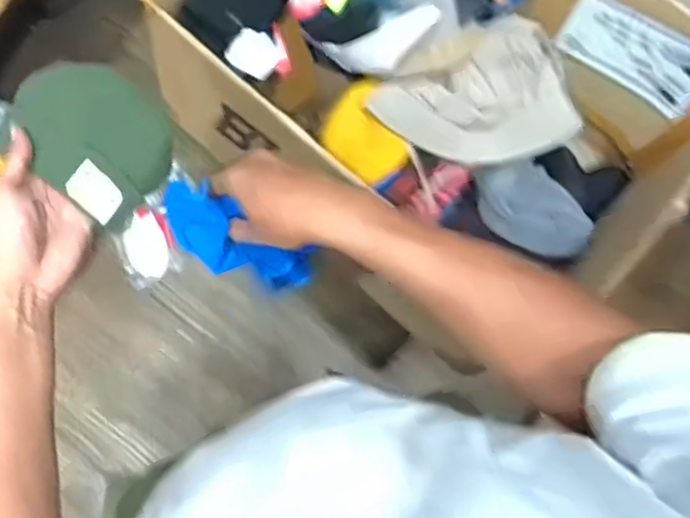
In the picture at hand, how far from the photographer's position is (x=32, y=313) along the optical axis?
0.46 m

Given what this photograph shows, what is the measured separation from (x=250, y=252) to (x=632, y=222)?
0.85 meters

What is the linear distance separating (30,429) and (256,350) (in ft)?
3.64

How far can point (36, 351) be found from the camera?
45.7cm

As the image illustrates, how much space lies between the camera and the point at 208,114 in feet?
3.35

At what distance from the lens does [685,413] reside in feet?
1.22

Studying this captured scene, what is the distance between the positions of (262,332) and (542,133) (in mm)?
787

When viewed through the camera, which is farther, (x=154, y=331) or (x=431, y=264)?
(x=154, y=331)

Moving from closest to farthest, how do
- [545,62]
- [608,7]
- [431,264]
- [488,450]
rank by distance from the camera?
[488,450]
[431,264]
[545,62]
[608,7]

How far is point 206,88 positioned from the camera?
3.121 feet

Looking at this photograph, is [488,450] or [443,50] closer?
[488,450]

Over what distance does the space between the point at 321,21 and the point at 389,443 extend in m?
0.76

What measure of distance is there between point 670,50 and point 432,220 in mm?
403

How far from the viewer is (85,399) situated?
4.701 feet

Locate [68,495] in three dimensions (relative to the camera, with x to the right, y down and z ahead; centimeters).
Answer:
(-59.7, 50.6, 135.6)

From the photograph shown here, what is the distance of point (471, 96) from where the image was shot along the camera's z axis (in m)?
0.98

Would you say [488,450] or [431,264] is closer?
[488,450]

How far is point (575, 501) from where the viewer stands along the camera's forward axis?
1.111ft

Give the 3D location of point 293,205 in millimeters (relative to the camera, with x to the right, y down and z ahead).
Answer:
(-43, -42, 513)

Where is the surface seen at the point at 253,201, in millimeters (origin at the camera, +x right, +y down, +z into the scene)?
(-76, -47, 526)

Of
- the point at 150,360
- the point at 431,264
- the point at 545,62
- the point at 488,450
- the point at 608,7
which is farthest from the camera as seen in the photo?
the point at 150,360

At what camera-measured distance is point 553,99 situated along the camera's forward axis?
3.149ft

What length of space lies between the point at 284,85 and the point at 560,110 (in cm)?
37.6
